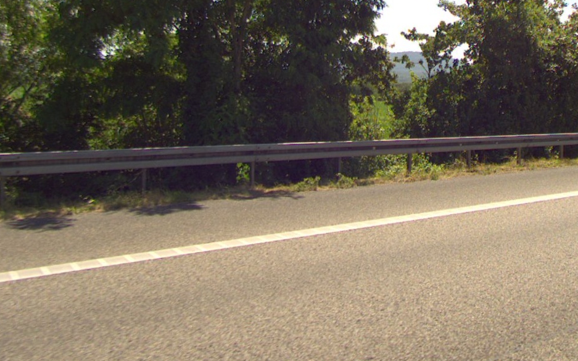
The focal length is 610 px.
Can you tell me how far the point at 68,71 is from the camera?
14413mm

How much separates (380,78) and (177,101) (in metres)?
5.98

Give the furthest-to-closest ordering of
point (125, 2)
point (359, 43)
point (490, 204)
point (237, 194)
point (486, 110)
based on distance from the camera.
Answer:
1. point (486, 110)
2. point (359, 43)
3. point (125, 2)
4. point (237, 194)
5. point (490, 204)

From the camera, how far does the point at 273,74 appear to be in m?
14.0

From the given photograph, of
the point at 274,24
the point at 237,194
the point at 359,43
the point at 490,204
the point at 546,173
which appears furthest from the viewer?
the point at 274,24

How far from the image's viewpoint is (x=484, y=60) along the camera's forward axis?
2035 cm

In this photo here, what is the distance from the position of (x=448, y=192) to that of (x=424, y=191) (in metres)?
0.41

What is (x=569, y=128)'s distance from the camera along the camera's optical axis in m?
19.8

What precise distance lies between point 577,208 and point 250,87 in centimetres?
789

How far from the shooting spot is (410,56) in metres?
19.8

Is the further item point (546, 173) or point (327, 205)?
point (546, 173)

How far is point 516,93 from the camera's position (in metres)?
18.7

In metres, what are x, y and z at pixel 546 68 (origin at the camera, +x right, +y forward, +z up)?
(8.52, 19.31, 3.53)

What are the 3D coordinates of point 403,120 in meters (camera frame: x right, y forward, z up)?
(3.34, 17.61, 1.66)

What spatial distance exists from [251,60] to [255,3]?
4.41 ft

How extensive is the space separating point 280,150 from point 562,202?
16.0ft

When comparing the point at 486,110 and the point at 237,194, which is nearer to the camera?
the point at 237,194

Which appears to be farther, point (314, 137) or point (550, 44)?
point (550, 44)

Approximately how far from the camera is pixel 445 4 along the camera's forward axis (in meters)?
20.4

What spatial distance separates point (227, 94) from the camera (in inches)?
538

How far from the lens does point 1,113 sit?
44.7 ft

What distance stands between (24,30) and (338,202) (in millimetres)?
8775

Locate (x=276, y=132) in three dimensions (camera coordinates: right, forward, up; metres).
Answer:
(-0.26, 13.94, 1.04)
